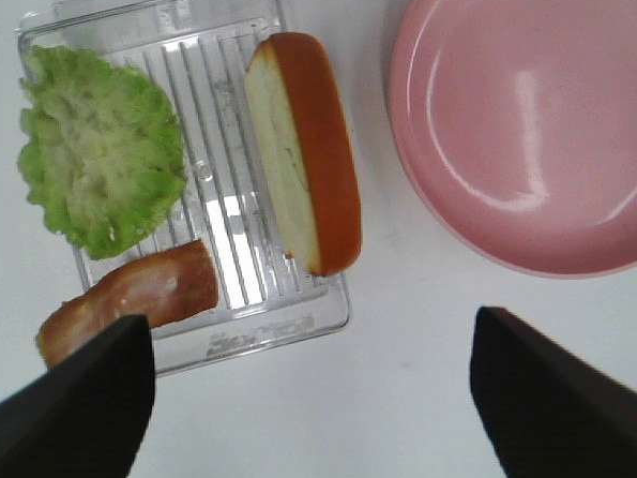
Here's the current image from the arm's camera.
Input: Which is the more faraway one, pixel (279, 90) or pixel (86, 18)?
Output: pixel (86, 18)
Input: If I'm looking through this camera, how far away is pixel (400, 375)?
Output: 13 inches
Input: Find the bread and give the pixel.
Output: (301, 152)
